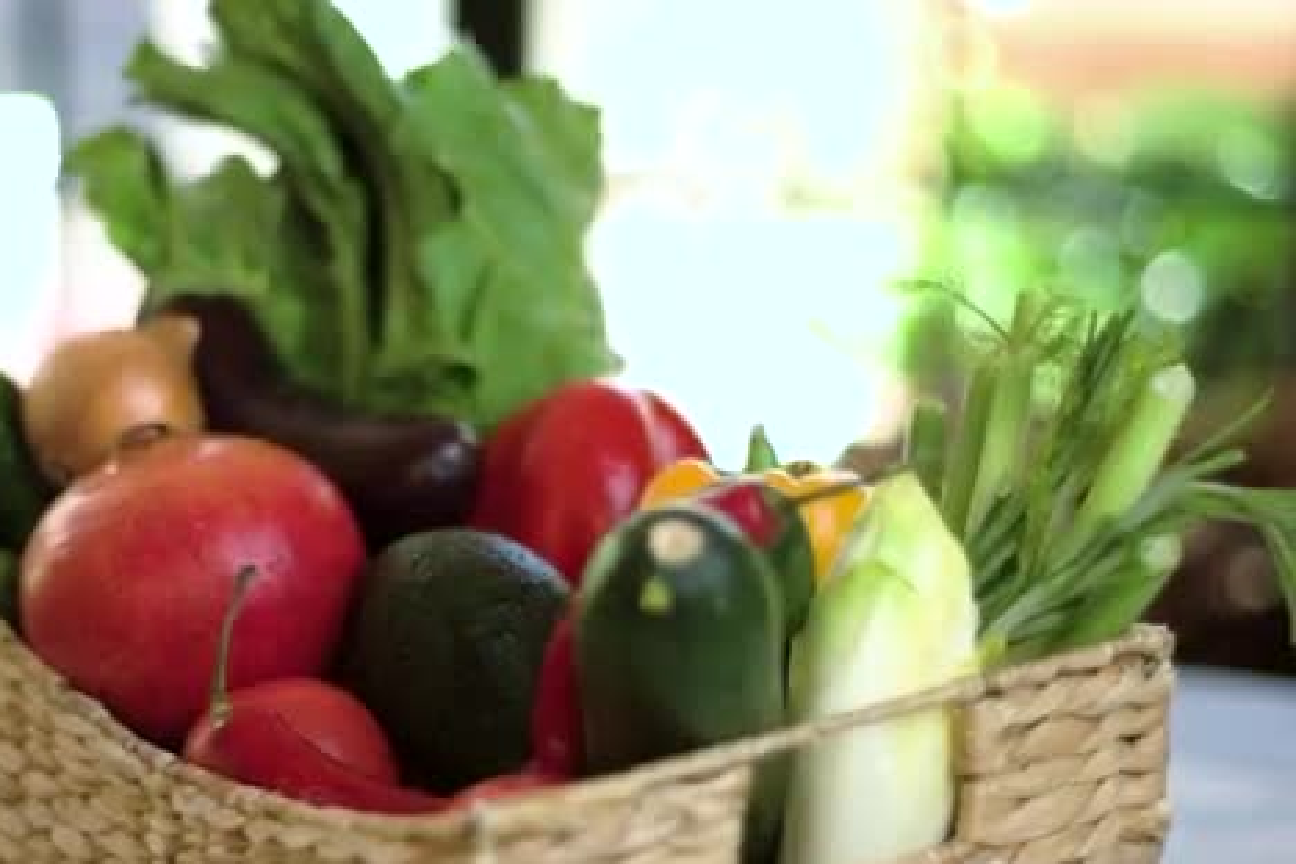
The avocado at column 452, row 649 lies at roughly 119.9 centimetres from the camera.
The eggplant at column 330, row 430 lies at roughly 138.5 centimetres from the camera.
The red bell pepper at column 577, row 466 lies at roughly 133.3 centimetres from the camera.
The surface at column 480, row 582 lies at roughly 120.6 centimetres from the camera.
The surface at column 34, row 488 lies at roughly 137.2 centimetres from the camera.
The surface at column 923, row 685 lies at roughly 112.3 centimetres from the camera.
